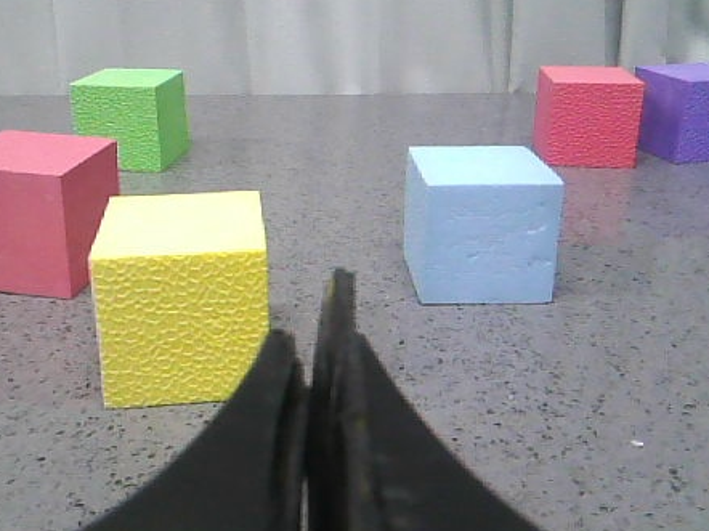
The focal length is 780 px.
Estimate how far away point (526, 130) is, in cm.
65.4
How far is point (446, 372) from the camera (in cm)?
30.7
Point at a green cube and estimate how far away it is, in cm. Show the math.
Pixel: (135, 108)
Edges: (74, 120), (186, 120)
Size in the image = 186 − 74 = 112 px
Physical size ≈ 8.0 cm
Depth = focal length × physical size ÷ size in the image = 780 × 8.0 ÷ 112 = 55.7 cm
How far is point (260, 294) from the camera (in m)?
0.28
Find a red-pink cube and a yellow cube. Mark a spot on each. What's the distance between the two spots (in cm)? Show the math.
Red-pink cube: pixel (24, 196), depth ≈ 34.9 cm
Yellow cube: pixel (178, 260), depth ≈ 26.7 cm
Difference in the image plane ≈ 8.6 cm
Depth difference = 34.9 − 26.7 = 8.2 cm
Straight-line distance = √(difference in the image plane² + depth difference²) = √(8.6² + 8.2²) = 11.9 cm
